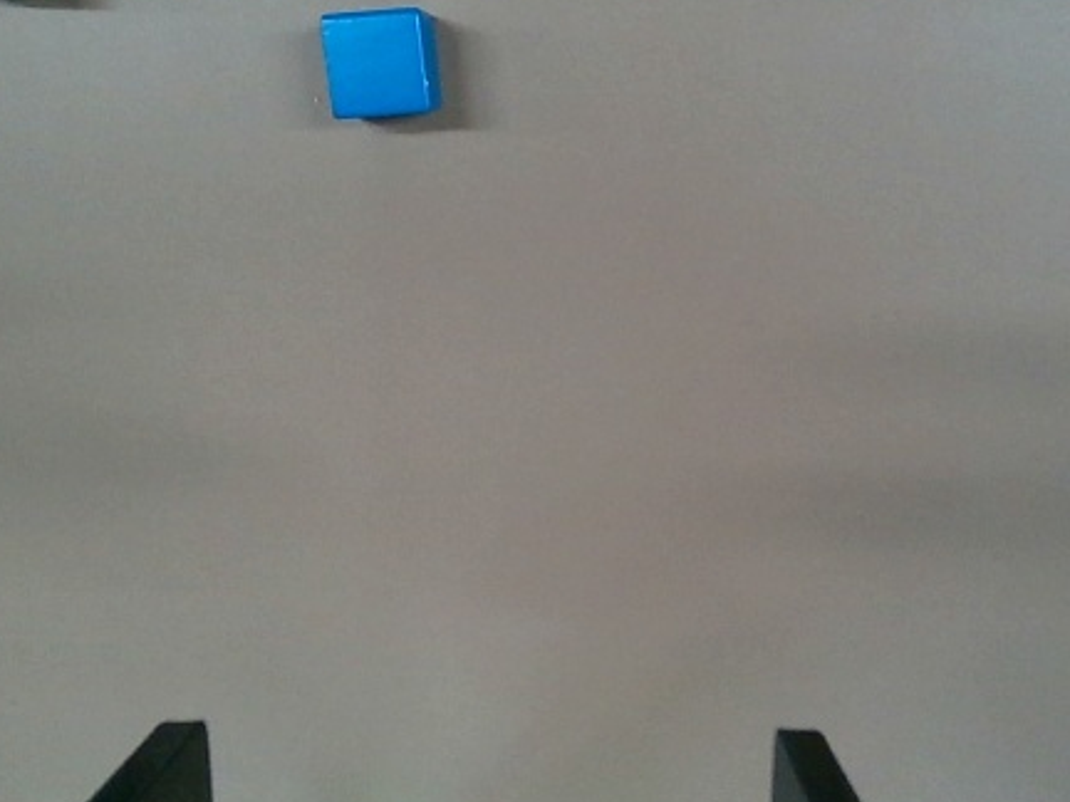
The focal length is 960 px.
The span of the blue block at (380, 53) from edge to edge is 5.6 centimeters.
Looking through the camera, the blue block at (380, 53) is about 47.1 centimeters away.
